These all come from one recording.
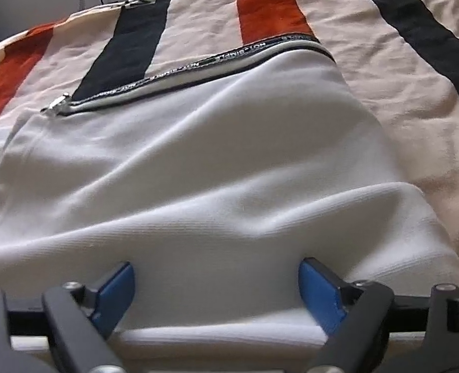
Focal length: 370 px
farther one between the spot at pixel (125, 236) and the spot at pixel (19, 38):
spot at pixel (19, 38)
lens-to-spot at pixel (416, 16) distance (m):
0.45
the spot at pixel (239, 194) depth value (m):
0.18
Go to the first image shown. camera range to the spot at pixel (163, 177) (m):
0.21
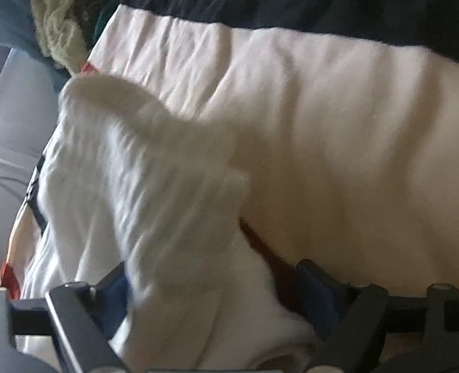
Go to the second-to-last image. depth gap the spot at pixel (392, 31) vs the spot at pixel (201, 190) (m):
0.22
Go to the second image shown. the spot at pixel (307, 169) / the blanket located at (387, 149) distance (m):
0.04
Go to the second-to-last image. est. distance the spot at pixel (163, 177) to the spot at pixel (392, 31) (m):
0.37
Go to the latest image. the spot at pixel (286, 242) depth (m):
0.17
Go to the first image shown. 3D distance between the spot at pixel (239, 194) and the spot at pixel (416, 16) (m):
0.45
